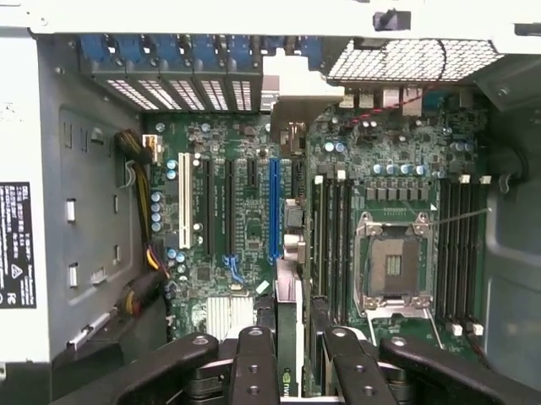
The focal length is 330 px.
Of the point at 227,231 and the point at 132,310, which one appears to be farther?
the point at 227,231

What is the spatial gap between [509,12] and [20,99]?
0.260m

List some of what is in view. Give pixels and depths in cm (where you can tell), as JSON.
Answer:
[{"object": "empty processor socket", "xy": [393, 265], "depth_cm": 32.0}, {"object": "motherboard", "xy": [245, 278], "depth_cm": 31.5}, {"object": "gpu", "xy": [288, 326]}]

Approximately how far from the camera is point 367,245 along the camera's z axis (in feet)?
1.043

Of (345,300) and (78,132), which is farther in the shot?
(345,300)

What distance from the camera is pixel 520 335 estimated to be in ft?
0.925

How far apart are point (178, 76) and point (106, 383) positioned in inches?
6.94

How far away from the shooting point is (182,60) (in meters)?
0.197

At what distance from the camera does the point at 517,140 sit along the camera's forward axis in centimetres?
28.5

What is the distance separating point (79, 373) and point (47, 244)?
0.076 metres

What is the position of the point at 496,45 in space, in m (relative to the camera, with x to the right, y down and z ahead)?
(0.123, -0.087, 0.178)

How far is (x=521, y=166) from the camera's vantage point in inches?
11.15

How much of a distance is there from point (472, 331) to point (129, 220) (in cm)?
32.9

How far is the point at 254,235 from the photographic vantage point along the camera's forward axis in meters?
0.314

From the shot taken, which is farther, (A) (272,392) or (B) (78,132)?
(B) (78,132)

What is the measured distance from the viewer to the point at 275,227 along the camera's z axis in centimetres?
30.8

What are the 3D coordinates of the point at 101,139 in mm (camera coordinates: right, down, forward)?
(-116, -46, 228)

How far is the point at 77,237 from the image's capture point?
0.648ft
